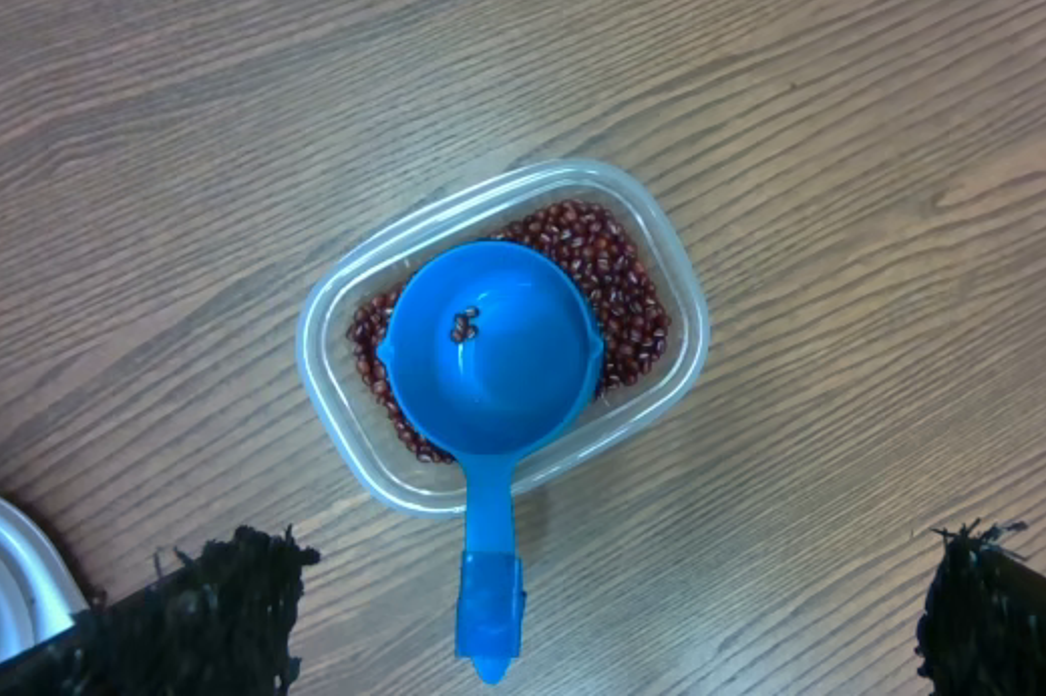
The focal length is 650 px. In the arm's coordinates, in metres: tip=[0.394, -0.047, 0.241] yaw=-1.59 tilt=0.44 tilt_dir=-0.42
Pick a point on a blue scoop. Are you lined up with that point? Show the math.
Blue scoop: pixel (491, 391)
Spot straight below the gripper: (546, 401)
Offset right in the image: about -0.022 m
Offset up in the image: about 0.003 m
Image right, in the arm's axes = (cos(yaw), sin(yaw)) = (cos(-1.59), sin(-1.59)) = (-0.019, -1.000)
Image up, in the arm's axes = (-sin(yaw), cos(yaw)) = (1.000, -0.019)
Move = offset right * image right + offset up * image up = -0.022 * (-0.019, -1.000) + 0.003 * (1.000, -0.019) = (0.003, 0.022) m
Target = tip + move = (0.394, -0.047) + (0.003, 0.022) = (0.397, -0.025) m
Distance to move = sqrt(0.003^2 + 0.022^2) = 0.022 m
Lined up (within 0.02 m)? 0.022 >= 0.02, so no
